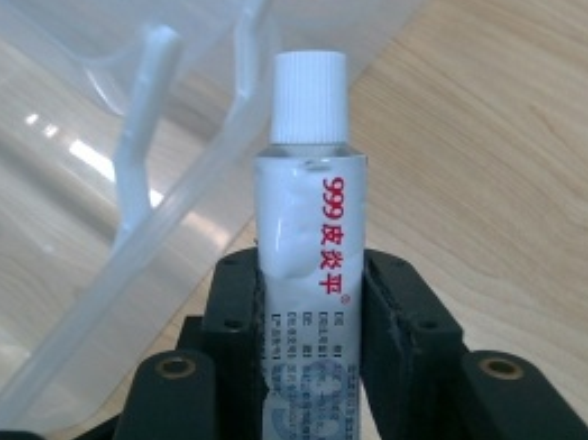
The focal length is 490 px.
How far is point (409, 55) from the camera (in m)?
0.28
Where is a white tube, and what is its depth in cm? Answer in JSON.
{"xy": [310, 169], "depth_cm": 8.8}
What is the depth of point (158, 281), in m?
0.24
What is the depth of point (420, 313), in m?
0.08
